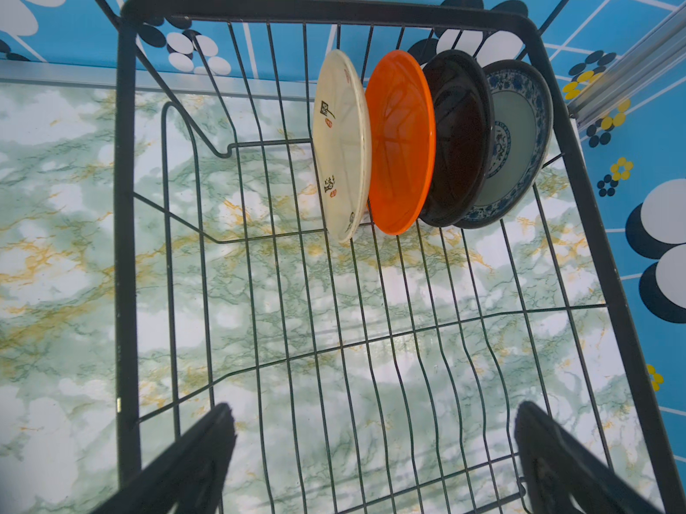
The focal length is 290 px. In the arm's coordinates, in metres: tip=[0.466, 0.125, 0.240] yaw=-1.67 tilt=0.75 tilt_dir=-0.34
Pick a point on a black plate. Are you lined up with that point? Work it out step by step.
Black plate: at (464, 112)
Spot straight below the gripper: (322, 363)
Error right in the picture ≈ 0.106 m
Error up in the picture ≈ 0.206 m
Picture right, in the arm's axes = (cos(yaw), sin(yaw)) = (cos(-1.67), sin(-1.67)) = (-0.099, -0.995)
Picture up, in the arm's axes = (-sin(yaw), cos(yaw)) = (0.995, -0.099)
Move = error right × picture right + error up × picture up = 0.106 × (-0.099, -0.995) + 0.206 × (0.995, -0.099) = (0.194, -0.126) m
Target = tip + move = (0.466, 0.125) + (0.194, -0.126) = (0.660, -0.001) m
Distance to move = √(0.194² + (-0.126)²) = 0.231 m
Lined up (within 0.02 m)? 0.231 ≥ 0.02, so no
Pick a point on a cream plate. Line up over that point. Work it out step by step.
Cream plate: at (337, 159)
Spot straight below the gripper: (322, 363)
Error right in the picture ≈ 0.002 m
Error up in the picture ≈ 0.188 m
Picture right, in the arm's axes = (cos(yaw), sin(yaw)) = (cos(-1.67), sin(-1.67)) = (-0.099, -0.995)
Picture up, in the arm's axes = (-sin(yaw), cos(yaw)) = (0.995, -0.099)
Move = error right × picture right + error up × picture up = 0.002 × (-0.099, -0.995) + 0.188 × (0.995, -0.099) = (0.187, -0.021) m
Target = tip + move = (0.466, 0.125) + (0.187, -0.021) = (0.653, 0.104) m
Distance to move = √(0.187² + (-0.021)²) = 0.188 m
Lined up before moving (within 0.02 m)? 0.188 ≥ 0.02, so no
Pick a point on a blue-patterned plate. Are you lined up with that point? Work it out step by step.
Blue-patterned plate: at (519, 89)
Spot straight below the gripper: (322, 363)
Error right in the picture ≈ 0.154 m
Error up in the picture ≈ 0.227 m
Picture right, in the arm's axes = (cos(yaw), sin(yaw)) = (cos(-1.67), sin(-1.67)) = (-0.099, -0.995)
Picture up, in the arm's axes = (-sin(yaw), cos(yaw)) = (0.995, -0.099)
Move = error right × picture right + error up × picture up = 0.154 × (-0.099, -0.995) + 0.227 × (0.995, -0.099) = (0.211, -0.176) m
Target = tip + move = (0.466, 0.125) + (0.211, -0.176) = (0.677, -0.051) m
Distance to move = √(0.211² + (-0.176)²) = 0.275 m
Lined up (within 0.02 m)? 0.275 ≥ 0.02, so no
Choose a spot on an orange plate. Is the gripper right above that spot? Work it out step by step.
Orange plate: at (398, 96)
Spot straight below the gripper: (322, 363)
Error right in the picture ≈ 0.048 m
Error up in the picture ≈ 0.219 m
Picture right, in the arm's axes = (cos(yaw), sin(yaw)) = (cos(-1.67), sin(-1.67)) = (-0.099, -0.995)
Picture up, in the arm's axes = (-sin(yaw), cos(yaw)) = (0.995, -0.099)
Move = error right × picture right + error up × picture up = 0.048 × (-0.099, -0.995) + 0.219 × (0.995, -0.099) = (0.213, -0.069) m
Target = tip + move = (0.466, 0.125) + (0.213, -0.069) = (0.679, 0.056) m
Distance to move = √(0.213² + (-0.069)²) = 0.224 m
Lined up (within 0.02 m)? 0.224 ≥ 0.02, so no
